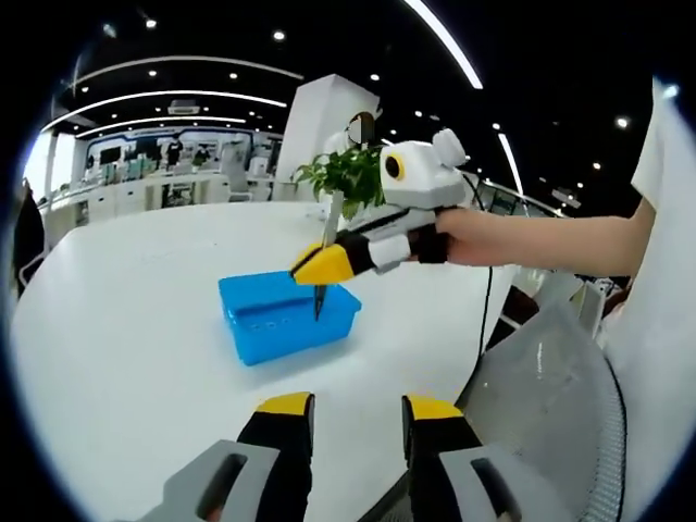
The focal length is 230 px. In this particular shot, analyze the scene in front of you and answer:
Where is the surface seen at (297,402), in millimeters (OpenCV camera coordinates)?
(-28, 54, 92)

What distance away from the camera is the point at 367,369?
0.899 ft

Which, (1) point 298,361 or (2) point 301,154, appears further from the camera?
(2) point 301,154

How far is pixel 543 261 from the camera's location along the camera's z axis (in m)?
0.18

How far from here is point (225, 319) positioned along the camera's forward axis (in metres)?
0.28

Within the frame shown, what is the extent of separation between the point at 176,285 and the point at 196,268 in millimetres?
74

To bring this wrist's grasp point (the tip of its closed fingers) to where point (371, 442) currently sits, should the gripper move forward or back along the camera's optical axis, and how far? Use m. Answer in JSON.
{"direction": "forward", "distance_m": 0.068}

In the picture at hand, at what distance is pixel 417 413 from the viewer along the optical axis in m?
0.08

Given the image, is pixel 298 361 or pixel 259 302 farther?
pixel 259 302

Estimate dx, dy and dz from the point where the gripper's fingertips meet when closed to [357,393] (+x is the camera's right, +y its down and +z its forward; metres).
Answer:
(-0.007, 0.065, 0.121)

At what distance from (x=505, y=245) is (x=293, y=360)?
268 millimetres

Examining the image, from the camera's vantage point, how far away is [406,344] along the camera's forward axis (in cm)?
33.5

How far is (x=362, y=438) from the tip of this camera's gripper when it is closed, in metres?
0.12

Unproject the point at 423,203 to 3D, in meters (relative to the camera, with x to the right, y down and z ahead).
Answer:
(0.057, -0.072, 0.193)

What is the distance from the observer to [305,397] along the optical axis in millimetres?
96

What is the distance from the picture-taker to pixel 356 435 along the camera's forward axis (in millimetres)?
187

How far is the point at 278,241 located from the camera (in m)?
0.60

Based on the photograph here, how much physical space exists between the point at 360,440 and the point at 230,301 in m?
0.25

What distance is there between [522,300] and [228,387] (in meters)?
1.12

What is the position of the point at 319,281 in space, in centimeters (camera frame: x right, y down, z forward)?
(-3.4, -0.2, 18.8)

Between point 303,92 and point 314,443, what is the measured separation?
3.83 m

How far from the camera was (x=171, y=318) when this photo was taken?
0.799 feet

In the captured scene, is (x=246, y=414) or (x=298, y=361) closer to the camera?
(x=246, y=414)

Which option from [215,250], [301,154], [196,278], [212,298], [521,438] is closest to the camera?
[521,438]

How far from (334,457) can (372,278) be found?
15.71 inches

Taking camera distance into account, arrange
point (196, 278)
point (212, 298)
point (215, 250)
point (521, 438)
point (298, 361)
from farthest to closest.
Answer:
point (215, 250) → point (196, 278) → point (212, 298) → point (298, 361) → point (521, 438)

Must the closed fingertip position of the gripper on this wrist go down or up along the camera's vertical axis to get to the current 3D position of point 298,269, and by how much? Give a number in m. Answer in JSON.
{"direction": "up", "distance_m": 0.071}
